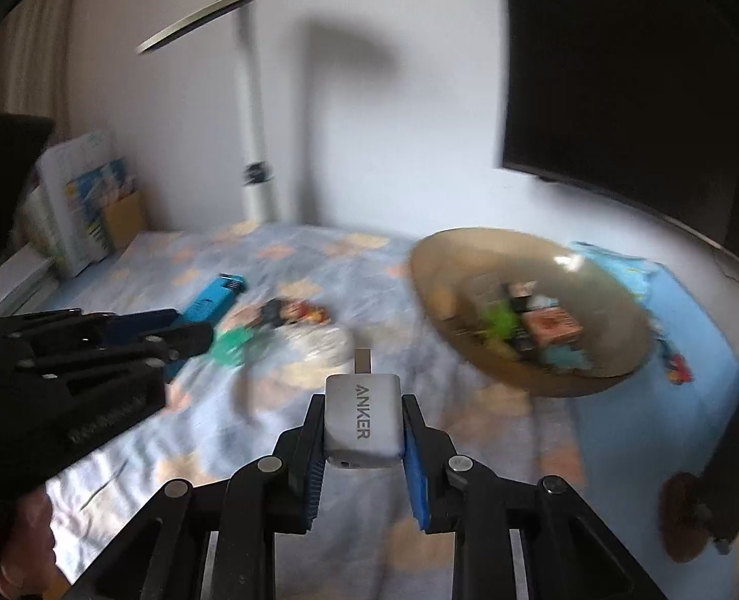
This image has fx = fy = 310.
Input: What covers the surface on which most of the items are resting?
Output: The surface is covered with a bluish-grey cloth bearing a pale orange pattern.
Input: Is the camera closer to the spot at pixel (537, 129) than to the spot at pixel (471, 268)?
Output: Yes
Input: Need depth of the spot at pixel (352, 291) from the camera. (Unit: centimeters) Answer in a sentence.
Output: The spot at pixel (352, 291) sits about 37.9 centimeters away.
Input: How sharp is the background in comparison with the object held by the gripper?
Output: The background is noticeably blurry, whereas the held object is comparatively sharp.
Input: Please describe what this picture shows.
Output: A black gripper holds a small white Anker charger above a cloth-covered surface, with a large bowl of assorted items, a lamp and a dark screen in the background.
Input: Camera distance of the white charger located at (363, 421) (centimeters)? Answer in a sentence.
Output: I'd estimate 9.6 centimeters.
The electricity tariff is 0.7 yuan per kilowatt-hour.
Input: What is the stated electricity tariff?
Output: 0.7 yuan per kilowatt-hour
